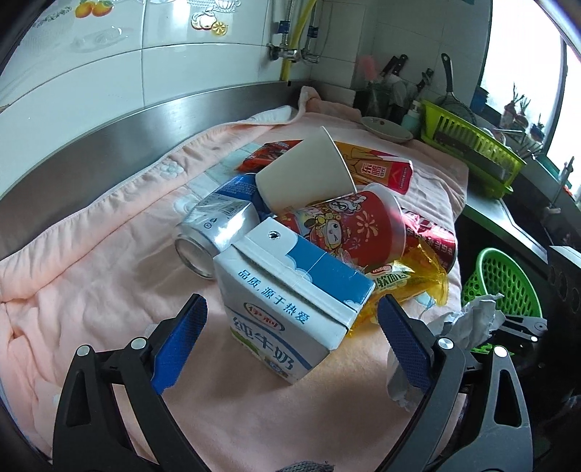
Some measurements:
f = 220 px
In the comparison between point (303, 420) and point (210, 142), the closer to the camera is point (303, 420).
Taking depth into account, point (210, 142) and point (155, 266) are 26.9cm apart.
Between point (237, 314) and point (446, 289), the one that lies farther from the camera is point (446, 289).
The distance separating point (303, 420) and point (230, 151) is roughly 41.8cm.
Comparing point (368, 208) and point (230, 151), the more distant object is point (230, 151).
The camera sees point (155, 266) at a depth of 19.8cm.
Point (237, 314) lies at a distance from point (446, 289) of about 15.3cm.
